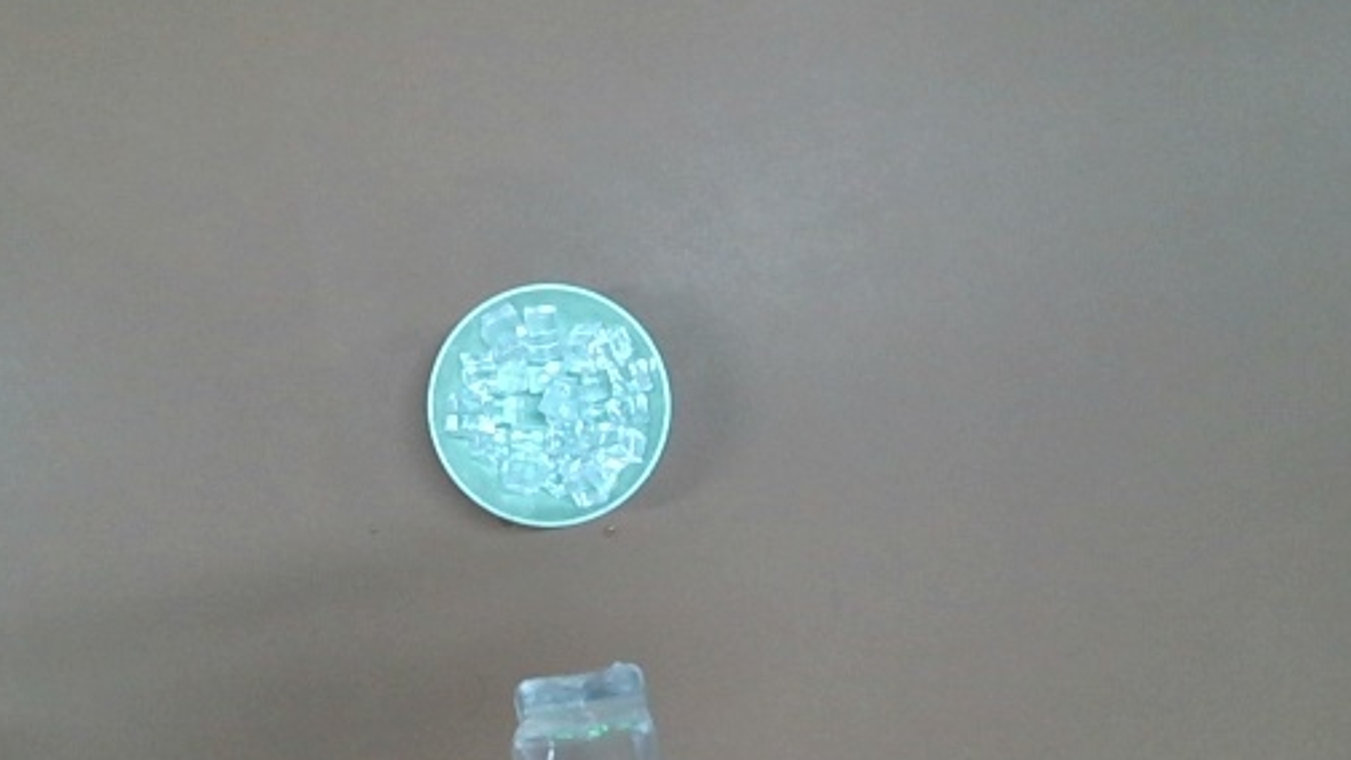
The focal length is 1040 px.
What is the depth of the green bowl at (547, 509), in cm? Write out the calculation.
Actual span: about 13.8 cm
Opposite edges: (549, 285), (549, 528)
Span in the image = 528 - 285 = 243 px
Distance = focal length * actual span / span in the image = 1040 * 13.8 / 243 = 59.1 cm
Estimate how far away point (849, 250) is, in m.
0.621
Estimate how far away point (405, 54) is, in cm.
61.1
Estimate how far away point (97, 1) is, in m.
0.608
